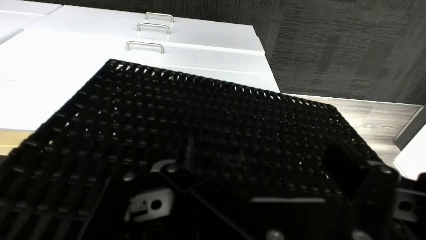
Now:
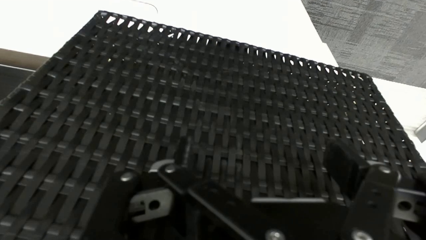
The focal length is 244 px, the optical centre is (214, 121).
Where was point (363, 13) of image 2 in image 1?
[325, 47]
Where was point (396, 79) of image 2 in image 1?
[366, 98]
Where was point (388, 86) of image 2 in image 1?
[360, 104]
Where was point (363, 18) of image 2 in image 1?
[326, 51]
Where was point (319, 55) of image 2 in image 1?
hidden
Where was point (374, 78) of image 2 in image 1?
[346, 99]
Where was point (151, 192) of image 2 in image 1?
on the gripper
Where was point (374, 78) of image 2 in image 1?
[347, 99]
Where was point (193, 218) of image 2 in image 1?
on the gripper
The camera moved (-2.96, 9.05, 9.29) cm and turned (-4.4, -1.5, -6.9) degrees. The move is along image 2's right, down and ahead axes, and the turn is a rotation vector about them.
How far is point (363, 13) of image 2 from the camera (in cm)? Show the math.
In image 1: (325, 47)
Lens distortion: small
With the camera's turn undone = (325, 47) rotated by (4.4, 1.5, 6.9) degrees = (345, 40)
Shift in y = 40 - 13 = 27 px
Pixels from centre = 40 - 121 = -81 px
Depth = (focal length * move down - pixels from centre * move ahead) / shift = (244 * 9.05 - (-81) * 9.29) / 27 = (2208.2 - (-752.49)) / 27 = 2960.69 / 27 = 109.7 cm
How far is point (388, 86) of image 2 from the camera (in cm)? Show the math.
In image 1: (360, 104)
Lens distortion: small
With the camera's turn undone = (360, 104) rotated by (4.4, 1.5, 6.9) degrees = (372, 103)
Shift in y = 103 - 86 = 17 px
Pixels from centre = 103 - 121 = -18 px
Depth = (focal length * move down - pixels from centre * move ahead) / shift = (244 * 9.05 - (-18) * 9.29) / 17 = (2208.2 - (-167.22)) / 17 = 2375.42 / 17 = 139.7 cm
